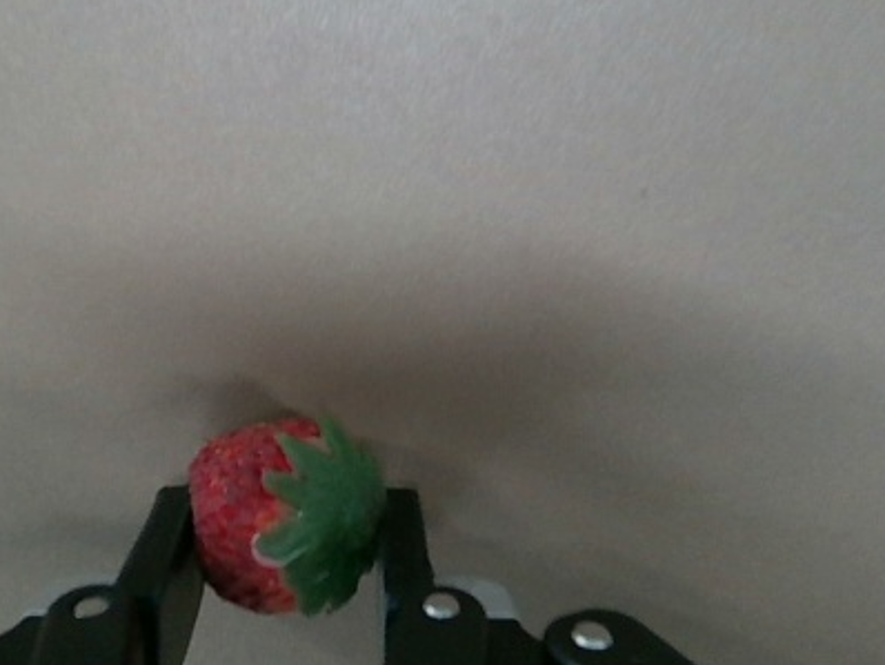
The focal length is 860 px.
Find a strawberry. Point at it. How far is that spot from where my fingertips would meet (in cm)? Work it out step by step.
Where the fingertips would meet: pixel (286, 540), depth ≈ 16.4 cm
Strawberry: pixel (285, 492), depth ≈ 13.6 cm
Ahead = object depth − fingertip depth = 13.6 − 16.4 = -2.8 cm
Right of the fingertips ≈ 0.2 cm
Down from the fingertips ≈ -1.8 cm
Total distance = √(ahead² + right² + down²) = √((-2.8)² + 0.2² + (-1.8)²) = 3.3 cm
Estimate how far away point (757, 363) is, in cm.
15.3
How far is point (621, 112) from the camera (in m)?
0.151
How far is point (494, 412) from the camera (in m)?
0.158
